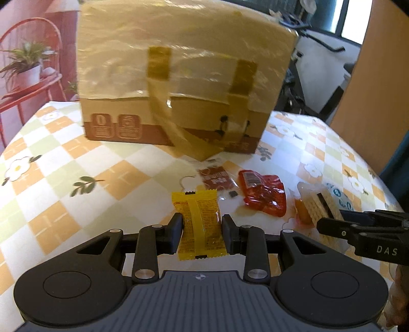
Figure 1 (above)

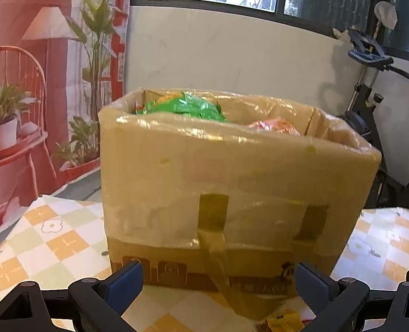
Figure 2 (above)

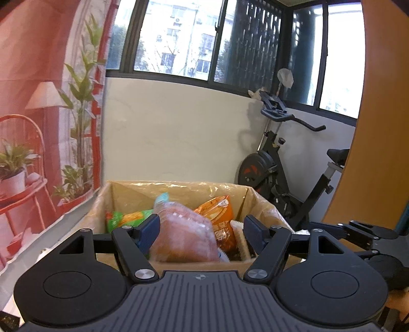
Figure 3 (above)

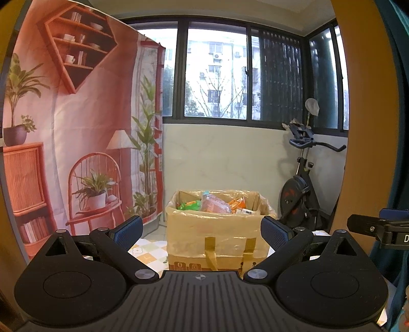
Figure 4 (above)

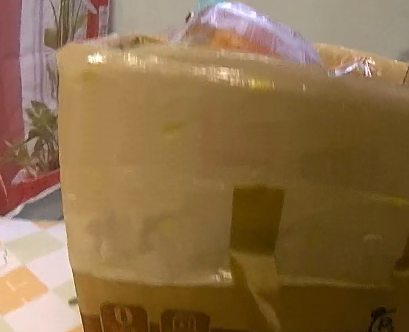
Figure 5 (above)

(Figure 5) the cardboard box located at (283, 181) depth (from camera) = 21.7cm.
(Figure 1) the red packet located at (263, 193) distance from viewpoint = 24.0cm.
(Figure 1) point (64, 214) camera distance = 17.5cm.
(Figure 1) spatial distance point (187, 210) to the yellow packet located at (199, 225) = 1.5cm.
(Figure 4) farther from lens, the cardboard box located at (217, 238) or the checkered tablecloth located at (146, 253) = The checkered tablecloth.
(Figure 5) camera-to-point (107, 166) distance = 22.1cm.
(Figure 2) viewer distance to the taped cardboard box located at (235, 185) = 26.4cm.
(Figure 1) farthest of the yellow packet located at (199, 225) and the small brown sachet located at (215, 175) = The small brown sachet.
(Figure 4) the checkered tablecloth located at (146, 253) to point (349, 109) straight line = 102.3cm.
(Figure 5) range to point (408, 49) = 153.7cm.
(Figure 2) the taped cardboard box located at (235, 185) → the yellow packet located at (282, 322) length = 17.8cm.
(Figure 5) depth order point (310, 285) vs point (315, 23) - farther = Point (315, 23).
